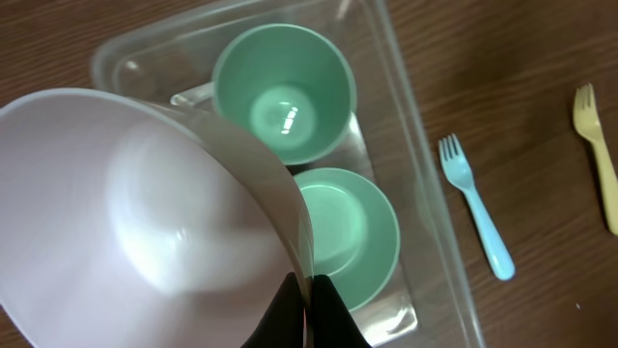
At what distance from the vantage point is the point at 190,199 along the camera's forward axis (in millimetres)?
132

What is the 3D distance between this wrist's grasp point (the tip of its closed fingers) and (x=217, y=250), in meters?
0.058

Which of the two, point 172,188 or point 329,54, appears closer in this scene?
point 172,188

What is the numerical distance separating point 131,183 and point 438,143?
0.887ft

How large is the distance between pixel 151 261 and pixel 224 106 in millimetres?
104

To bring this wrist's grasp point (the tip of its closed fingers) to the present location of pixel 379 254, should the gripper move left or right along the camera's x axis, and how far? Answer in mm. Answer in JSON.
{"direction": "right", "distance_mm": 62}

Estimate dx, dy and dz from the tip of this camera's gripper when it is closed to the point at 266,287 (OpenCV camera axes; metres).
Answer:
(-0.018, 0.014, 0.039)

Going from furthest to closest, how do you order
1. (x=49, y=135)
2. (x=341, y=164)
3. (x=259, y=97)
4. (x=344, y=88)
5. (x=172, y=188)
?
(x=341, y=164), (x=259, y=97), (x=344, y=88), (x=172, y=188), (x=49, y=135)

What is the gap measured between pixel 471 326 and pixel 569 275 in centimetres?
11.8

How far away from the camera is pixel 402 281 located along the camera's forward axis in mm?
310

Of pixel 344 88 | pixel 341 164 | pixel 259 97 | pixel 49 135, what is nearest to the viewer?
pixel 49 135

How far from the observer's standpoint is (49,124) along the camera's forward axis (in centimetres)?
10.4

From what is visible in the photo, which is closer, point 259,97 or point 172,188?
point 172,188

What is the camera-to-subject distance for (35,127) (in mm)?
102

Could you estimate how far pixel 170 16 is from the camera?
0.916 ft

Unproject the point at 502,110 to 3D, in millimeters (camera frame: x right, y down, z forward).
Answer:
(193, -65, 312)

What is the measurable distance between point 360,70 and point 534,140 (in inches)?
7.60

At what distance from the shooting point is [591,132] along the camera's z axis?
12.36 inches

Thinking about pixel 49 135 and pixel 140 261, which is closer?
pixel 49 135

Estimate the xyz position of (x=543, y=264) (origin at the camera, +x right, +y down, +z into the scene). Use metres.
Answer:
(0.243, 0.093, 0.324)

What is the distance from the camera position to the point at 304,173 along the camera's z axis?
0.282 meters

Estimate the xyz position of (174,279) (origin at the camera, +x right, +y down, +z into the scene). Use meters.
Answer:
(-0.062, 0.047, 0.141)

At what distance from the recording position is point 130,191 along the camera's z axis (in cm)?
13.1

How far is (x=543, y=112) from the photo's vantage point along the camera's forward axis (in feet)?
1.037

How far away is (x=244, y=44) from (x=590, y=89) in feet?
1.131

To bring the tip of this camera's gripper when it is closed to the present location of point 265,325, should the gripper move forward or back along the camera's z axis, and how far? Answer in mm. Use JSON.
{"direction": "back", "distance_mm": 32}

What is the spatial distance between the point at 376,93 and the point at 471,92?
0.097 metres
